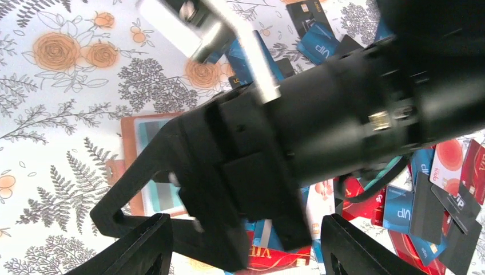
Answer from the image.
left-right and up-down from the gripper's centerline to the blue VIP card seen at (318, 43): 9 cm to the right, 5 cm up
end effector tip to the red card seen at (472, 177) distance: 43 cm
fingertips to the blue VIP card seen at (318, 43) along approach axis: 28 cm
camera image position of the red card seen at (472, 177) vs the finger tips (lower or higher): higher
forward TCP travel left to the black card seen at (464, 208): 21 cm
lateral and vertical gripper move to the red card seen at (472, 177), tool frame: 33 cm to the right, 14 cm down
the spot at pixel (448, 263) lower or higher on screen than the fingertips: lower
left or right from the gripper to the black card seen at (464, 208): right
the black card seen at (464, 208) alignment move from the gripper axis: 31 cm to the right, 17 cm down
